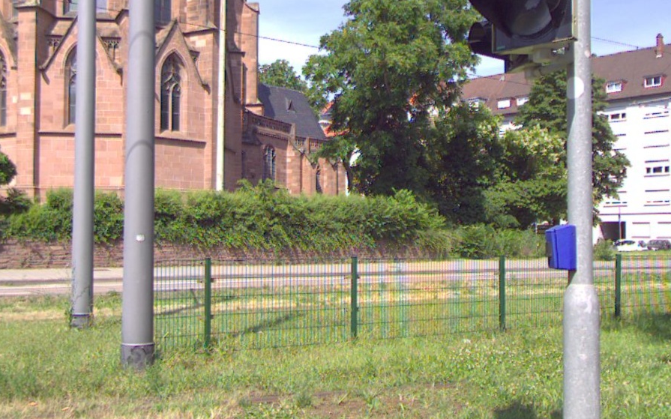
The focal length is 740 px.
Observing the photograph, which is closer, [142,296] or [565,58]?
[565,58]

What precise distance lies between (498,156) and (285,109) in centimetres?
2573

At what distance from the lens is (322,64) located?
41.9 metres

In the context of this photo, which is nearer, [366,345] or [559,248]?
[559,248]

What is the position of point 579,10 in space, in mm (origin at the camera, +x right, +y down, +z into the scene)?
(1086, -861, 3385)

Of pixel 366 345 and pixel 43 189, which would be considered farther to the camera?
pixel 43 189

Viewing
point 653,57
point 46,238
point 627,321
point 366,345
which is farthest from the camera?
point 653,57

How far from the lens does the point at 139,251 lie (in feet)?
25.3

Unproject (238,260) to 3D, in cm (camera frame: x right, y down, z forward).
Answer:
(-433, 217, 3235)

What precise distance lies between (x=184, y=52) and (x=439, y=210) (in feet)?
65.8

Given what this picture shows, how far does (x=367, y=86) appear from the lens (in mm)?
41719

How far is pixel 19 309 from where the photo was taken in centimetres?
1383

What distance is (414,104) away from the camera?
1802 inches

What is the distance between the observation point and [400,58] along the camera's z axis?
37384 mm

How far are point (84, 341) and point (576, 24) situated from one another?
8040mm

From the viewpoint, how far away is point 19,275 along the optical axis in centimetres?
2406

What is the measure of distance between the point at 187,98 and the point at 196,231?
30.9 feet

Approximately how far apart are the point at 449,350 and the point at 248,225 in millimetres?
24553

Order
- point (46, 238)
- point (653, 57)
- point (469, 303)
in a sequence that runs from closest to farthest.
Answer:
point (469, 303), point (46, 238), point (653, 57)

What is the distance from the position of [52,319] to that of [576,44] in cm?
1094

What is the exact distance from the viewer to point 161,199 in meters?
30.2

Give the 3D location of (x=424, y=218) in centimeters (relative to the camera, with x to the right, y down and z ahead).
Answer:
(480, 47, 4036)

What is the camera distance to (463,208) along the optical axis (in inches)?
1938
